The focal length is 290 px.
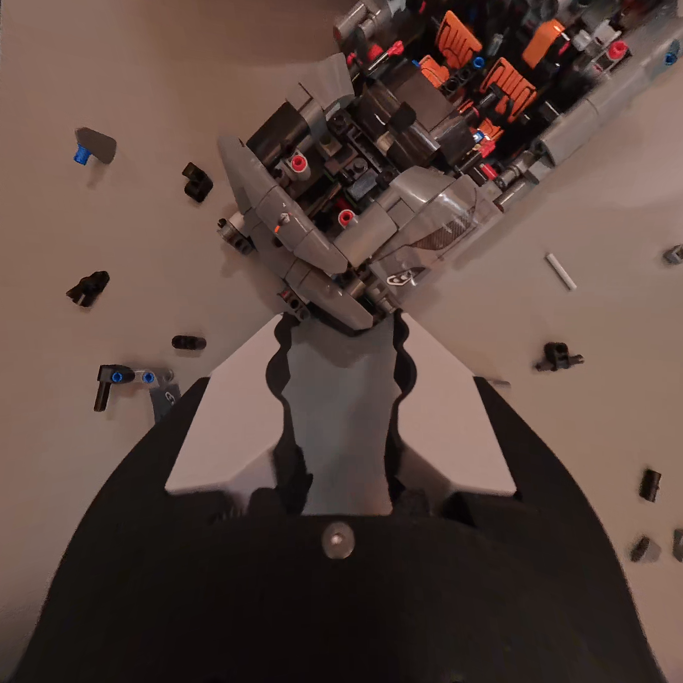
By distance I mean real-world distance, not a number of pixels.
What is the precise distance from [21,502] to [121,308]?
122mm

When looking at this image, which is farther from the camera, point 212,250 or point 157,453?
point 212,250

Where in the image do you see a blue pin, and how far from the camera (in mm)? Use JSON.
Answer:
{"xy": [82, 154], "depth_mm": 154}

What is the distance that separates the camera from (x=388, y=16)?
0.421 ft

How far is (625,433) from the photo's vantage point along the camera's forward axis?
6.24 inches

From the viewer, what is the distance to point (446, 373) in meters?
0.09

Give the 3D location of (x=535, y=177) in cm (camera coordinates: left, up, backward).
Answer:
(-8.5, 7.2, -12.5)

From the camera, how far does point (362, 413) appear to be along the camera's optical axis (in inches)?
6.35

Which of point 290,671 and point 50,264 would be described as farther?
point 50,264

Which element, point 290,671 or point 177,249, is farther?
point 177,249

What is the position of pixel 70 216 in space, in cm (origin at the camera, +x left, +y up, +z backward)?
(15.7, 7.2, -16.6)

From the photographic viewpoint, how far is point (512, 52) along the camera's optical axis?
0.13 meters

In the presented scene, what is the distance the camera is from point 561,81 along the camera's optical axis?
12.4 cm

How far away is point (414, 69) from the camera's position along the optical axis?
123 millimetres

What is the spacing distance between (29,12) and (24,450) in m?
0.26

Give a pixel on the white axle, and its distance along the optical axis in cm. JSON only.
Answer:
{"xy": [560, 271], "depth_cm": 15.9}

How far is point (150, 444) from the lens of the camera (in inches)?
2.74

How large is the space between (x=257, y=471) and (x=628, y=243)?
22.3cm

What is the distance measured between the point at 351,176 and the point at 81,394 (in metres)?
0.19
